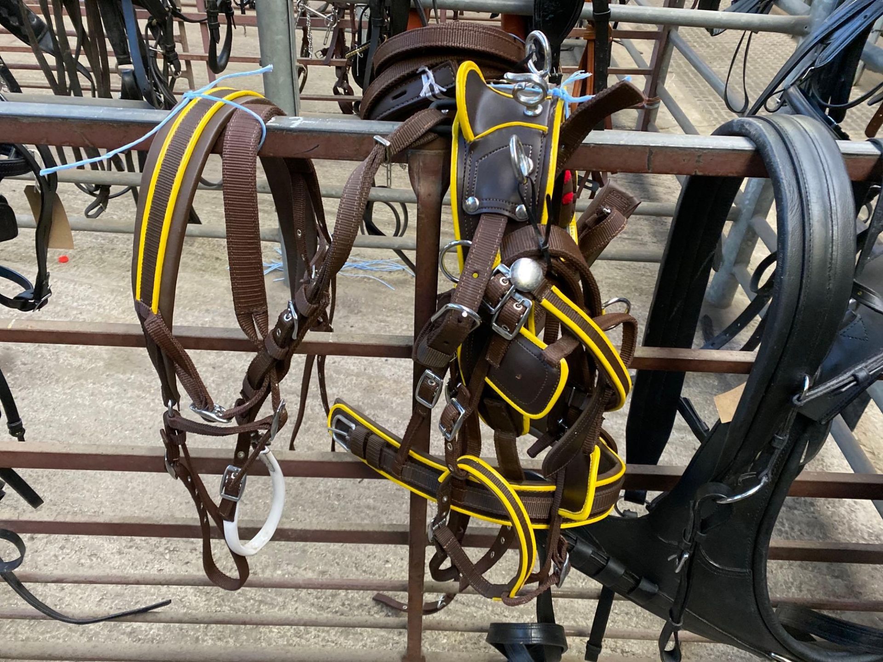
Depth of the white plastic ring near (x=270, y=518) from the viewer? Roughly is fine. 117 cm
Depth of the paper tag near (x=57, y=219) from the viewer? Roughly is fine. 123 cm
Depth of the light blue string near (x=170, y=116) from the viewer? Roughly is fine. 99 cm
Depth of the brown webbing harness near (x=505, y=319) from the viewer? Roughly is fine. 97 cm
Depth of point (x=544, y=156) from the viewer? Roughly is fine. 97 cm
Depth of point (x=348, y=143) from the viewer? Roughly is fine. 102 cm
